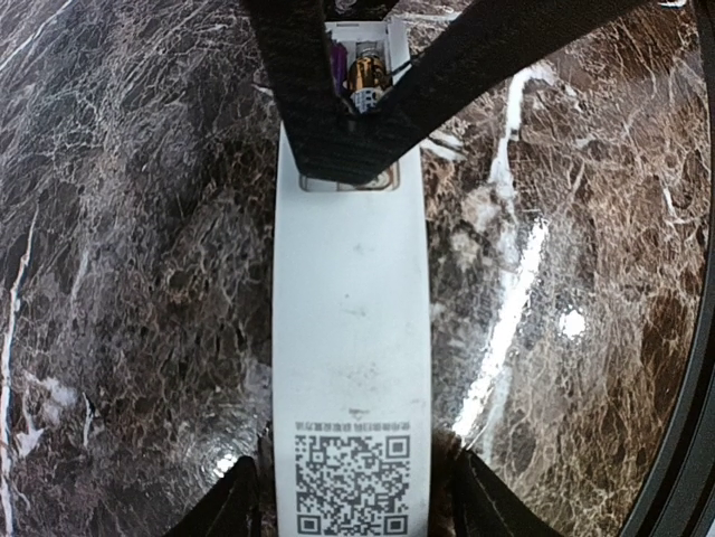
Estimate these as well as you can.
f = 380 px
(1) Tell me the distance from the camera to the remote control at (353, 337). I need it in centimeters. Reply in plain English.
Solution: I'd say 8.1 cm.
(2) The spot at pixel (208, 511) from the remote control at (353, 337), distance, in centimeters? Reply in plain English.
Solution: Straight line: 4.9 cm.
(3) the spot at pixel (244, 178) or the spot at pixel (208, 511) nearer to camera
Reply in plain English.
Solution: The nearer one is the spot at pixel (208, 511).
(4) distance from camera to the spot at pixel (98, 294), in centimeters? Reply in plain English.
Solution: Depth: 10.6 cm.
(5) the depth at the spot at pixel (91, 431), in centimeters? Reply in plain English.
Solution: Somewhere near 9.8 cm.
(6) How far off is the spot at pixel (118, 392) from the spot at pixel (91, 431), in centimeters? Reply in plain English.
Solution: Around 1.9 cm, point to point.
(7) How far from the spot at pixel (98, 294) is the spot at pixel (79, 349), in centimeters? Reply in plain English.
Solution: Around 2.0 cm, point to point.
